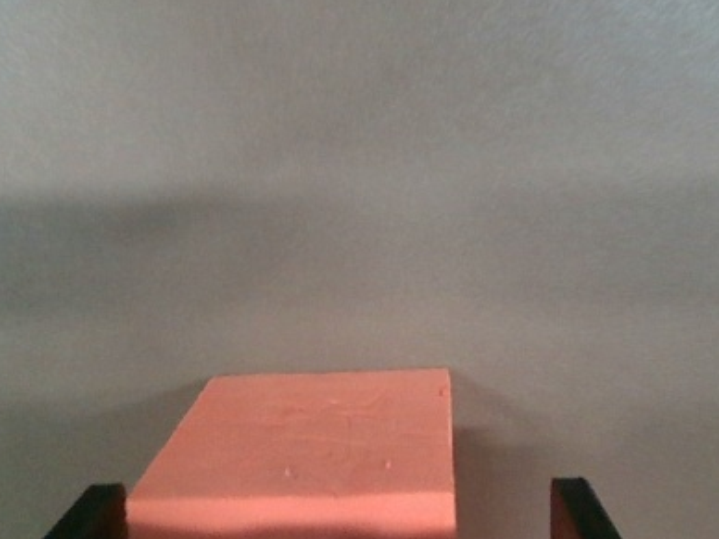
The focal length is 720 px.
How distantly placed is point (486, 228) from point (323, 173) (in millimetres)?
42

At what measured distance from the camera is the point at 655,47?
0.532 feet

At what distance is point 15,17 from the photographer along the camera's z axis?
0.567 feet

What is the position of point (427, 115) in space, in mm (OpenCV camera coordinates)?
(16, -37, 170)

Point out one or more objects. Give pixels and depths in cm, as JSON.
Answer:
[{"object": "orange block", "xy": [297, 513], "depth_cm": 13.0}]

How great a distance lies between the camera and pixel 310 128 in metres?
0.173

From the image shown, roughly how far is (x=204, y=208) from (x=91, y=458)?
0.254 ft

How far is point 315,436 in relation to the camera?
153 millimetres

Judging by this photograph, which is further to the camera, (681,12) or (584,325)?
(584,325)

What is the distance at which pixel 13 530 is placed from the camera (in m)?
0.208

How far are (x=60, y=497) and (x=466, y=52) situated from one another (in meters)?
0.161

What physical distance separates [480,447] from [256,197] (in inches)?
3.44

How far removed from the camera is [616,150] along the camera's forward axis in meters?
0.169

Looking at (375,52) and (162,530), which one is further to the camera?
(375,52)

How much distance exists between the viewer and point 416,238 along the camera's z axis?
178mm

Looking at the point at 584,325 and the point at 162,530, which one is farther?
the point at 584,325

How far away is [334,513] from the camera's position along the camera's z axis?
0.129 metres

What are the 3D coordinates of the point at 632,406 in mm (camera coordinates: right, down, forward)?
(71, 35, 184)
